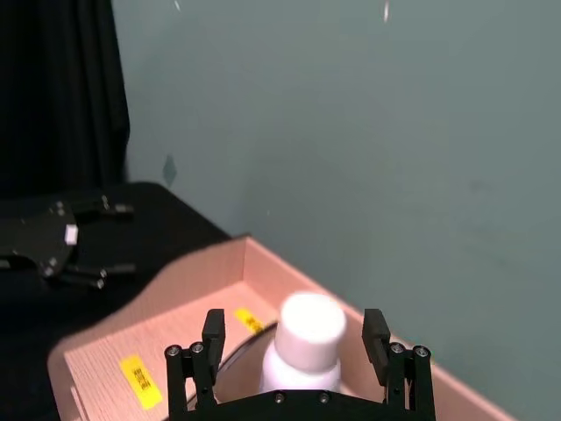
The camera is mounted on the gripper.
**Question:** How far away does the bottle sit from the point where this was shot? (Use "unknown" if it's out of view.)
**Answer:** 166 mm

